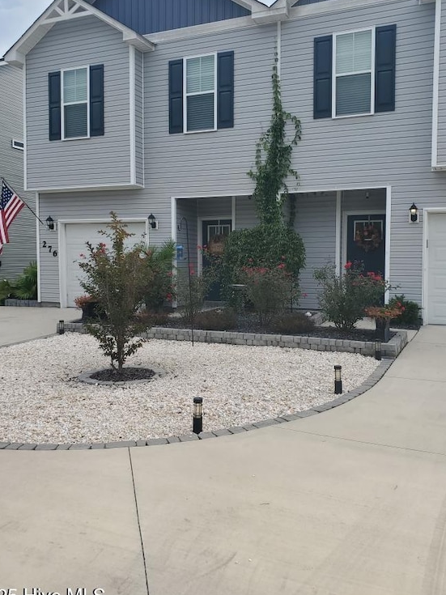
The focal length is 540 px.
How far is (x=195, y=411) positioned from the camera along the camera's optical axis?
15.3 feet

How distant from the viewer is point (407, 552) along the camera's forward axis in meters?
2.91

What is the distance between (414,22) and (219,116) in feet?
13.7

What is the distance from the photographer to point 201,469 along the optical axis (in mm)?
3941

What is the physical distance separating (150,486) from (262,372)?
3.39 metres

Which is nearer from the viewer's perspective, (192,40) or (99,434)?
(99,434)

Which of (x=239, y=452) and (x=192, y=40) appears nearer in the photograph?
(x=239, y=452)

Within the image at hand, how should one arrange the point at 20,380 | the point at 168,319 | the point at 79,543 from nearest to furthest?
the point at 79,543 → the point at 20,380 → the point at 168,319

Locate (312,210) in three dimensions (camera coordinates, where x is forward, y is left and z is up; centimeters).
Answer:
(1239, -206, 201)

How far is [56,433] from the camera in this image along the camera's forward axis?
15.4 feet

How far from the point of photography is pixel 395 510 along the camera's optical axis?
3.37m

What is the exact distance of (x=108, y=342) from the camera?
21.5 feet

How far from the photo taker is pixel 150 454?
13.8ft

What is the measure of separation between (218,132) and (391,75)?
3.67 meters

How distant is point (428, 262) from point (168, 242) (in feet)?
18.0

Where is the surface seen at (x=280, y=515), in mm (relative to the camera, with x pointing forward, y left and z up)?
(3298, -348, -1321)

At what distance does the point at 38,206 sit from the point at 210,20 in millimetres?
6098

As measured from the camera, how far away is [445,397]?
227 inches

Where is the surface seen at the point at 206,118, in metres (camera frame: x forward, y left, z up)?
(11.69, 0.37, 3.94)

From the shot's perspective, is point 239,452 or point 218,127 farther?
point 218,127

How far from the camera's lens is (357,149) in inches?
416

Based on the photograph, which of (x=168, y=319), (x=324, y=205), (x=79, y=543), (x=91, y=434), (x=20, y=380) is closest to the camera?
(x=79, y=543)

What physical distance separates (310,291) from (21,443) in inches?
347
